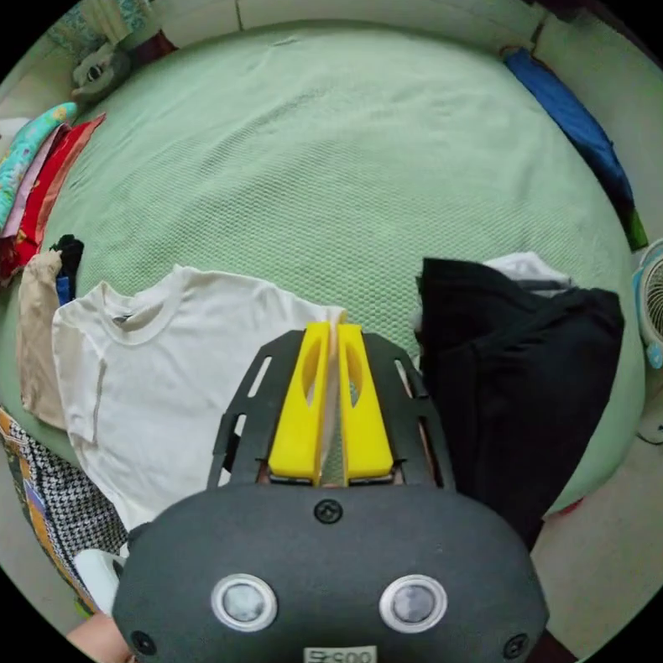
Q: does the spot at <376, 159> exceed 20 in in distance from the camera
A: no
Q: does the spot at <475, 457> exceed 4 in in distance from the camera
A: yes
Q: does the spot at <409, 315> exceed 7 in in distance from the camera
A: yes
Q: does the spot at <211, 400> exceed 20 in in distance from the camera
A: no
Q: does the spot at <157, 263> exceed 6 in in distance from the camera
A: yes
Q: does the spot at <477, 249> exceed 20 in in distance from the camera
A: no
